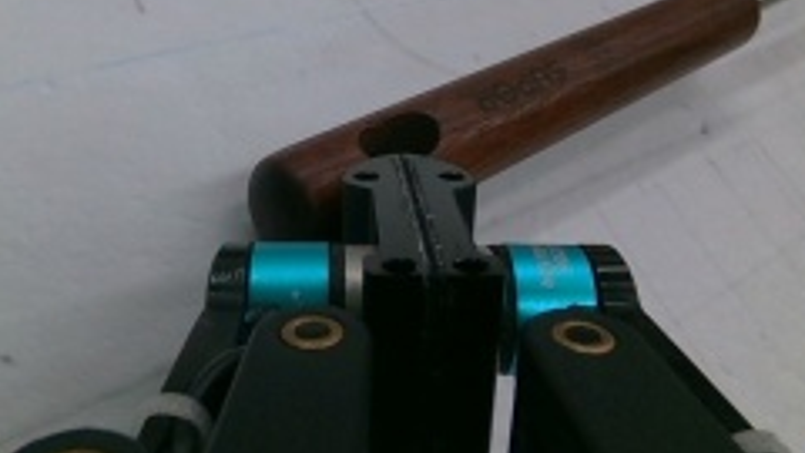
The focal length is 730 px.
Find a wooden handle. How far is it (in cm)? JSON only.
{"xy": [498, 112], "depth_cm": 11.3}
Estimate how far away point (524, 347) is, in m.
0.07
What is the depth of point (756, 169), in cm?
16.5
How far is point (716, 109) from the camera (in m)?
0.17
